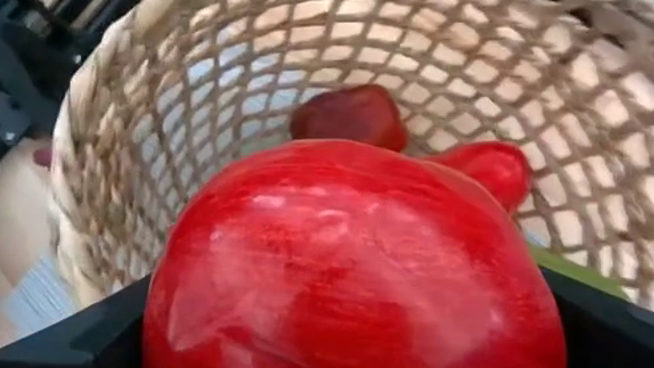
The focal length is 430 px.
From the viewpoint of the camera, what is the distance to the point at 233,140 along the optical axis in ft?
1.200

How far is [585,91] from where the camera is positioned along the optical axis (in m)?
0.241

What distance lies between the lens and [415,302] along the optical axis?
63 mm

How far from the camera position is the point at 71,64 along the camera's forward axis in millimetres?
279

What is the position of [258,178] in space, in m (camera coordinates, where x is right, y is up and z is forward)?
(-0.012, 0.001, 0.072)

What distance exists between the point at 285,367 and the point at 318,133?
26.3cm

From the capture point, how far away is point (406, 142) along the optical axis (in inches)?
12.91

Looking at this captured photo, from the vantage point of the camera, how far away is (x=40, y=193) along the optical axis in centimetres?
43.6

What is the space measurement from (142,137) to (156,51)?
0.247 feet

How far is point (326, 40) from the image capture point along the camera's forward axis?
316mm

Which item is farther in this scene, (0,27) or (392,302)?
(0,27)

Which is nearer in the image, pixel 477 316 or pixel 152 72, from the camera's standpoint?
pixel 477 316

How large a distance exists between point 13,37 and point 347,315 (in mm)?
279

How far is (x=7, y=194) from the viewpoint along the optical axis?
1.460ft

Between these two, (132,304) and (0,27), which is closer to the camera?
(132,304)

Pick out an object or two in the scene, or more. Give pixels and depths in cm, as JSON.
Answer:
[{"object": "red apple", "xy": [355, 282], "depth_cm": 6.3}]

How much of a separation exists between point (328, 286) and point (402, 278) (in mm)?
11

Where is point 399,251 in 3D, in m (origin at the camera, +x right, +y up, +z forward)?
(0.011, -0.010, 0.065)
